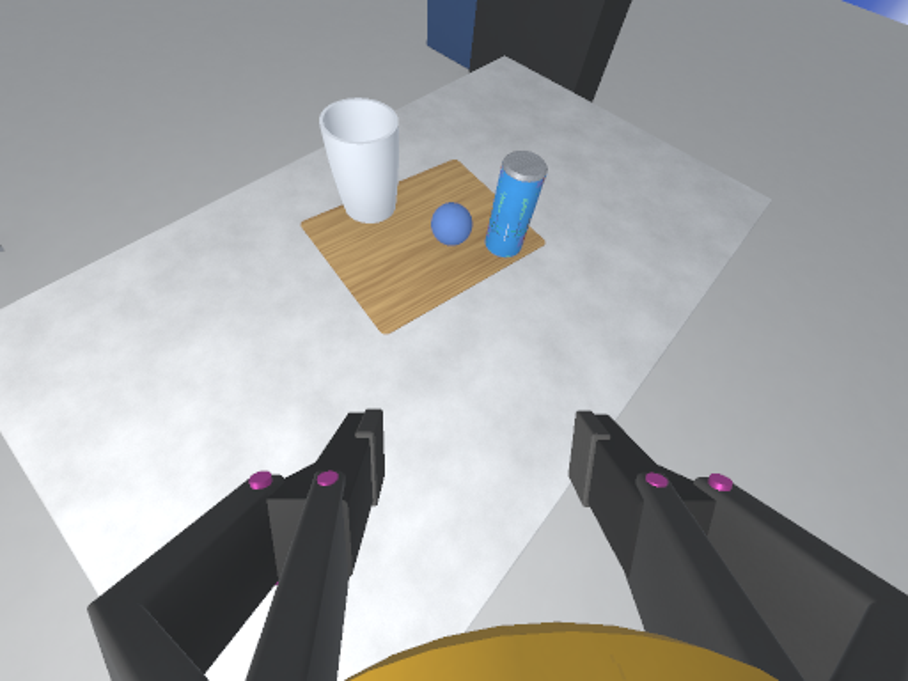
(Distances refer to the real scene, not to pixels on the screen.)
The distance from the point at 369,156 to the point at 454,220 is 0.126 m.
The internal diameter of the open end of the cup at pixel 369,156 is 0.084 m.
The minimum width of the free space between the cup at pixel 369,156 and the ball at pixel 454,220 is 0.063 m.
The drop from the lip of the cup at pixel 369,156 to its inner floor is 0.122 m.
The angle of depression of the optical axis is 60°.
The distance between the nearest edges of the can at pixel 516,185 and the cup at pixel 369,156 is 0.133 m.
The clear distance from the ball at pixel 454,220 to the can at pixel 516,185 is 0.022 m.
